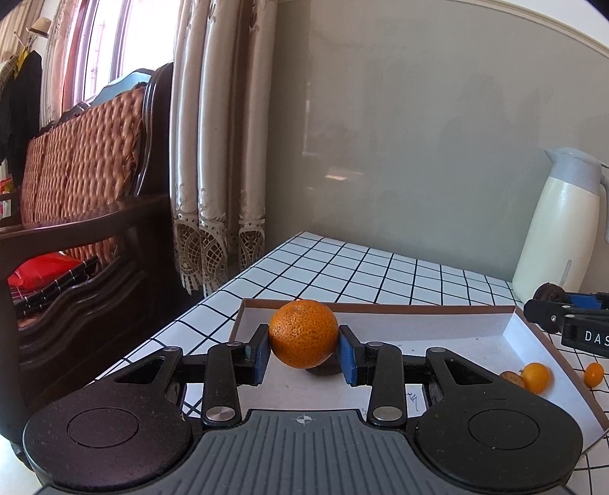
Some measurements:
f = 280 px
* **farther one between the surface at (347,57) and the surface at (163,198):** surface at (163,198)
* **the surface at (316,278) range from camera (cm):** 42.2
* **the surface at (163,265) vs the surface at (400,49) nearer:** surface at (400,49)
